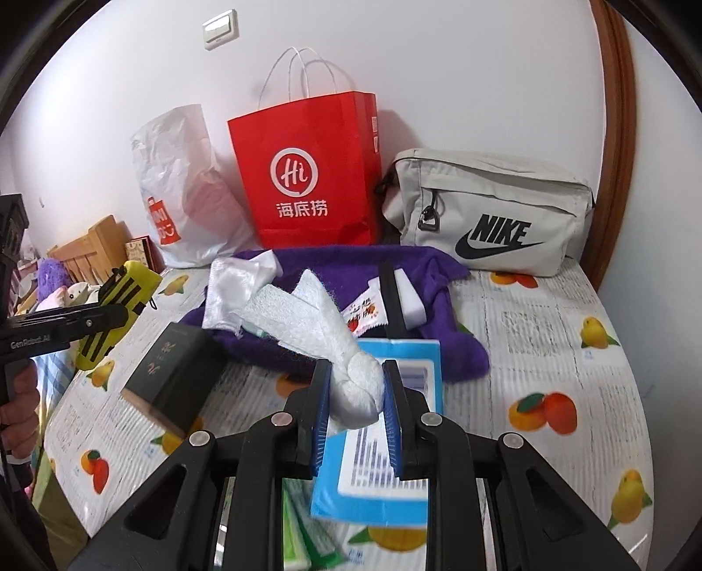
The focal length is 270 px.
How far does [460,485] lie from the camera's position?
0.048m

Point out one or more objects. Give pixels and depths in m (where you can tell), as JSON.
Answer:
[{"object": "black swoosh", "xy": [475, 251], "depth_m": 0.376}, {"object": "rolled white terry cloth", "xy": [333, 343], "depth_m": 0.117}, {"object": "fluffy purple towel", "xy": [443, 272]}, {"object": "shiny white satin cloth", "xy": [232, 286], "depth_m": 0.348}, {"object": "matt black rectangular box", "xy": [175, 369], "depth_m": 0.227}]

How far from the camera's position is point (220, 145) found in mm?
485

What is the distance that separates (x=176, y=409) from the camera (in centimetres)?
21.6

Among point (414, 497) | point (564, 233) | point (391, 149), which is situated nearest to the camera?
point (414, 497)

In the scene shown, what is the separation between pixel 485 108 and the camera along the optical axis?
1.169 feet

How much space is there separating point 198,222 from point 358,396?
1.509 feet

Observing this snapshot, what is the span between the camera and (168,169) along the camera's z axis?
0.347 m

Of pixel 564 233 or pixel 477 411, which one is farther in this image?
pixel 564 233

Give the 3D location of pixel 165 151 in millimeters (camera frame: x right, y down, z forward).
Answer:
(-332, -256, 327)

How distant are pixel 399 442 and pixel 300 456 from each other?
2.8cm

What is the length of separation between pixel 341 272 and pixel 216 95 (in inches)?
19.54

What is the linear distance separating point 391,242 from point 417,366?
32.2cm

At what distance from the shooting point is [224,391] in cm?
27.7

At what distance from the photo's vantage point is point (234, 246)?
48.4cm

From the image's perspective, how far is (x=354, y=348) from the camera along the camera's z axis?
11.7cm

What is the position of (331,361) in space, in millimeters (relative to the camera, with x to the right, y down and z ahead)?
(-11, 27, 113)

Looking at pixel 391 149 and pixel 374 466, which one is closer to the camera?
pixel 374 466
